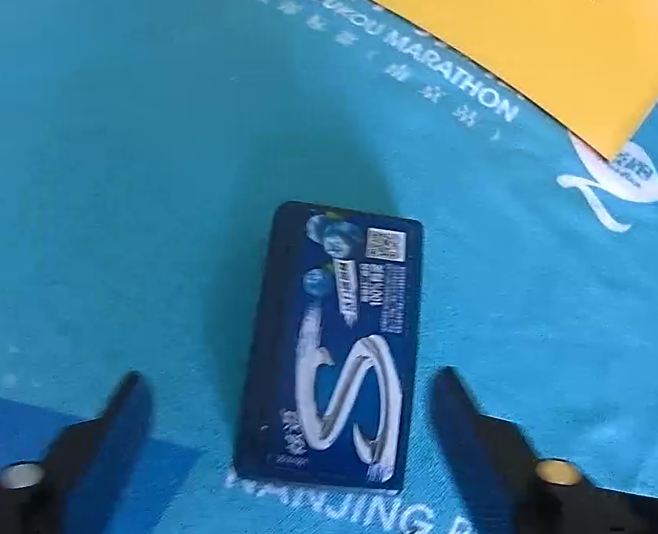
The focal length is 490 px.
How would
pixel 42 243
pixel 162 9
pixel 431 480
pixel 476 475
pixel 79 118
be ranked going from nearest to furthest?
pixel 476 475 → pixel 431 480 → pixel 42 243 → pixel 79 118 → pixel 162 9

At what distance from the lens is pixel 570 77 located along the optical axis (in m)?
0.190

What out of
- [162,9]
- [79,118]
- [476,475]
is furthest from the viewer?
[162,9]

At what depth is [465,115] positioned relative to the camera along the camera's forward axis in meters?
0.206

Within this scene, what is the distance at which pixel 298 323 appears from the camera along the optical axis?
0.476 feet

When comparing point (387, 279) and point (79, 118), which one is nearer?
point (387, 279)

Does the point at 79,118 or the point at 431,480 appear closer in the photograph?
the point at 431,480

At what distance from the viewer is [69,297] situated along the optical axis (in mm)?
165

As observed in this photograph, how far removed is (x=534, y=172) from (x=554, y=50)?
5.8 centimetres

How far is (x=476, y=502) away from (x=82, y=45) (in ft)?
0.876

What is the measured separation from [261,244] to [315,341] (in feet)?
0.164

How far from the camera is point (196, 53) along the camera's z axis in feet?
0.702

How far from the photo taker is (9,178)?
0.183 m

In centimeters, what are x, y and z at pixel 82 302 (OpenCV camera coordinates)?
(-9.2, 1.4, 16.4)

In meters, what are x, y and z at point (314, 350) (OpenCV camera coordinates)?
(-0.004, 0.025, 0.142)

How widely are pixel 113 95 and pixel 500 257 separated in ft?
0.612

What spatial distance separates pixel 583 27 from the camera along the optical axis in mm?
171

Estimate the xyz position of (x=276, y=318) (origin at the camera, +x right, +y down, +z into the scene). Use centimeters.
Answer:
(-1.6, 1.6, 14.6)

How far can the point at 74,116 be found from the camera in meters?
0.197

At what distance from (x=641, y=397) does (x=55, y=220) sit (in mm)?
251

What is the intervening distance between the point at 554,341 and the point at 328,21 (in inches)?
7.28

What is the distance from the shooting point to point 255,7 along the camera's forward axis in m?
0.229
